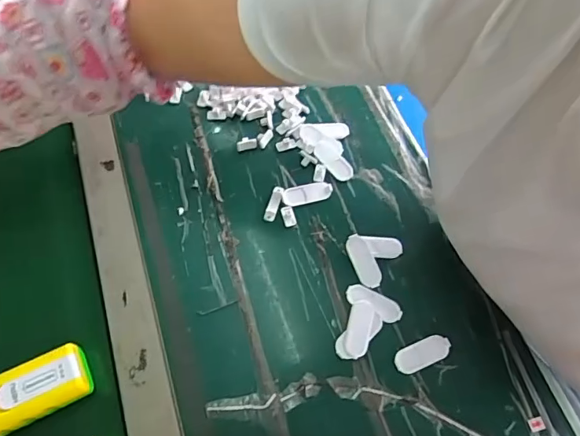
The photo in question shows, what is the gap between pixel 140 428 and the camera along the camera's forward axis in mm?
344

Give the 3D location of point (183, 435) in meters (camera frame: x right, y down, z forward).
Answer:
(-0.083, 0.169, 0.341)

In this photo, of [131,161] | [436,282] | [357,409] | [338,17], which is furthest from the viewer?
[131,161]

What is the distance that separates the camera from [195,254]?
0.408 metres

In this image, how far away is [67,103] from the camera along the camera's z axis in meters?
0.381

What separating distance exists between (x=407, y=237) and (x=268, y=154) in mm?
165

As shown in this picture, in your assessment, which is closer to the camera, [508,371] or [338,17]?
[338,17]

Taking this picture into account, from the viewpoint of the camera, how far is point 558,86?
0.699ft

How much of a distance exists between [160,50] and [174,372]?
0.259 metres

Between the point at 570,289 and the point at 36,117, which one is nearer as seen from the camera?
the point at 570,289

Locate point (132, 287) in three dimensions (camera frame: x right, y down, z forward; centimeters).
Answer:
(-14.1, 6.2, 39.1)

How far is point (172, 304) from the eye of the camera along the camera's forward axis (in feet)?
1.261

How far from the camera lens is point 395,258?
410 millimetres

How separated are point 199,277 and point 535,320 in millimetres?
272

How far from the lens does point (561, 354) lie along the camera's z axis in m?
0.299

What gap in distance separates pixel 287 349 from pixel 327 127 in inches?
9.22

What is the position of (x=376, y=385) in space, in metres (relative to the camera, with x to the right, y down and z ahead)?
(0.072, 0.138, 0.362)

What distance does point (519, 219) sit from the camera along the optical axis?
280 millimetres

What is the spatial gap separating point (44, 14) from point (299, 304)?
0.996 ft

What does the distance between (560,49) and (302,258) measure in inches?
10.35

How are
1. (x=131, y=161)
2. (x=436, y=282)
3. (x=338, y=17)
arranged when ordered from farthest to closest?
(x=131, y=161) → (x=436, y=282) → (x=338, y=17)

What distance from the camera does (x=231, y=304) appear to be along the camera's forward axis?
38.7 centimetres

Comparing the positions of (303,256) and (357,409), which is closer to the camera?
(357,409)
